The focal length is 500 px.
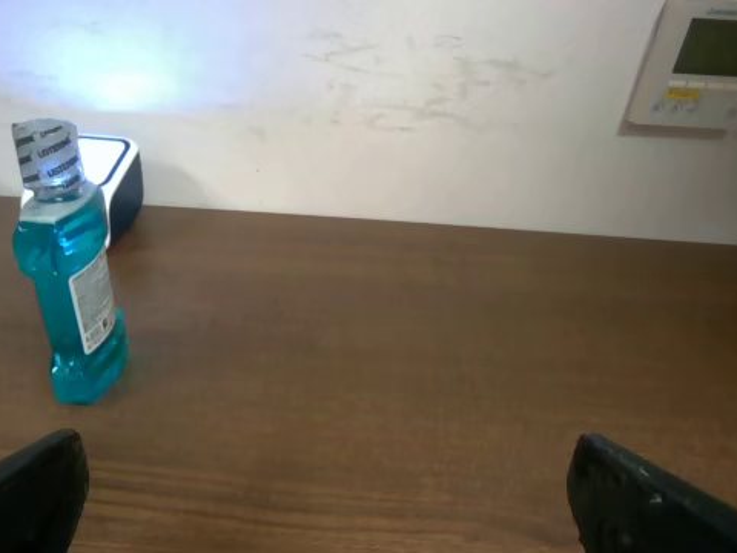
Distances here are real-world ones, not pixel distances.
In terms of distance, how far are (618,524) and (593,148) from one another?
0.61 metres

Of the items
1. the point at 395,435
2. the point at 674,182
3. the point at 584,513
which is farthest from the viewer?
the point at 674,182

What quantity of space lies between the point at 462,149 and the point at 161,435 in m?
0.46

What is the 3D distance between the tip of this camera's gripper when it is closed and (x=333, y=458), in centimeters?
22.3

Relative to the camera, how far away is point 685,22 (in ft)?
1.79

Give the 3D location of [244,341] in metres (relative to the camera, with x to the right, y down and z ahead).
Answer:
(-0.100, 0.052, 0.393)

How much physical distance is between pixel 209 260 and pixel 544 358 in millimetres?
328

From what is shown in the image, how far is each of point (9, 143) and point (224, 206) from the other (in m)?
0.27

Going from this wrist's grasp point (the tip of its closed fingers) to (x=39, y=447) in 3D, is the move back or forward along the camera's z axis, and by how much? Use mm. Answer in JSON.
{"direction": "back", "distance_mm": 17}

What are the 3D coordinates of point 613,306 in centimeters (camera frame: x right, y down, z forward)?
(23.8, 2.9, 50.8)

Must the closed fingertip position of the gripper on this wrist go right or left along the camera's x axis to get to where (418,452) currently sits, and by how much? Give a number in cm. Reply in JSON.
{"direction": "right", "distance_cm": 3.9}

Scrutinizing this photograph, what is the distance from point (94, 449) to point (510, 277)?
16.42 inches

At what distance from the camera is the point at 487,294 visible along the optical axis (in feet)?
1.65

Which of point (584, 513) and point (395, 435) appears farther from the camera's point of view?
point (395, 435)

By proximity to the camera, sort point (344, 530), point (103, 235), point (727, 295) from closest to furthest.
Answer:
point (344, 530)
point (103, 235)
point (727, 295)

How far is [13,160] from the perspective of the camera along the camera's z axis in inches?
22.60

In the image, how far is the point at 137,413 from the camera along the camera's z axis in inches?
12.37

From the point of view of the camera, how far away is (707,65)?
569 millimetres

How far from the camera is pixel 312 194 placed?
2.038 feet

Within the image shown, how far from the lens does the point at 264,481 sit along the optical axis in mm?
283

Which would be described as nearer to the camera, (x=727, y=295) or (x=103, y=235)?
(x=103, y=235)

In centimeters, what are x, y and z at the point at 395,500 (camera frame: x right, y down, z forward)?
(1.5, 12.7, 28.5)

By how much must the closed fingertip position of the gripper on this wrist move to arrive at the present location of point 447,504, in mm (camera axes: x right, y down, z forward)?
(53, 95, 192)

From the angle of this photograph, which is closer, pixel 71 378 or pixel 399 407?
pixel 71 378

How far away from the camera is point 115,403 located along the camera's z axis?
0.32 meters

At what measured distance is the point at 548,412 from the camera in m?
0.36

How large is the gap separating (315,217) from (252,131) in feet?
0.42
